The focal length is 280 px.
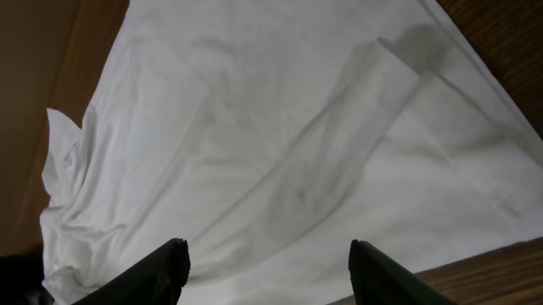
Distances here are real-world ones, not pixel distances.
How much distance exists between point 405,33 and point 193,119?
7.21 inches

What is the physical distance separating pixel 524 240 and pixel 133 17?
371mm

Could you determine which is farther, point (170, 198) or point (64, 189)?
point (64, 189)

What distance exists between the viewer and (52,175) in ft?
1.61

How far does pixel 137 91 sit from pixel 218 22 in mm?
138

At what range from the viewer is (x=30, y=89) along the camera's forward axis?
1.463 feet

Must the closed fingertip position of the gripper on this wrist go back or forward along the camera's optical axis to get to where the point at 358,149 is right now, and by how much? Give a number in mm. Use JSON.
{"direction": "forward", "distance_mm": 73}

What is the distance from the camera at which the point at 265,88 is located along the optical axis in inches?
8.06

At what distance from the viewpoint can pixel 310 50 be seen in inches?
7.14

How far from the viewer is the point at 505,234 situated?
129 millimetres

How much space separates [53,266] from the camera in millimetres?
523

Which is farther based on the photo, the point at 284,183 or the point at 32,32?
the point at 32,32

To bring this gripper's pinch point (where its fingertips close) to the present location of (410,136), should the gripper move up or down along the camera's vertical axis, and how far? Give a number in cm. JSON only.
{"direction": "up", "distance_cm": 4.3}

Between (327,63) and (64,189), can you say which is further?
(64,189)

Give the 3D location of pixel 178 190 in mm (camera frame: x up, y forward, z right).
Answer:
(-39, 275, -90)

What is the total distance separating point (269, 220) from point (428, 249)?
0.350 feet

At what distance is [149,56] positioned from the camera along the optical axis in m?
0.29

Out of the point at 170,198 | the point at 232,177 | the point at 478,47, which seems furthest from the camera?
the point at 170,198

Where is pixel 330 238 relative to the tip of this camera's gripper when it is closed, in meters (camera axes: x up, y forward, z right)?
(-0.023, 0.088, 0.041)

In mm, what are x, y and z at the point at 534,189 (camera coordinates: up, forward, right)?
(-17, 122, 119)

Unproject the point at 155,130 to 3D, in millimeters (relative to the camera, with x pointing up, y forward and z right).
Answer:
(23, 292, -120)

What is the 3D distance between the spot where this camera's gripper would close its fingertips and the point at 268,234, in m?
0.12

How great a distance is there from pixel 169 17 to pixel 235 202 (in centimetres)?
18.9

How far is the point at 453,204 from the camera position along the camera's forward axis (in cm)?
14.0

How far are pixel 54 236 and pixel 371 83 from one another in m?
0.61

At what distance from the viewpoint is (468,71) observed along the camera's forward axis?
0.13 meters

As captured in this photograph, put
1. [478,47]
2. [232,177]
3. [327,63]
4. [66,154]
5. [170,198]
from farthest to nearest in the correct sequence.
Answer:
[66,154], [170,198], [232,177], [327,63], [478,47]
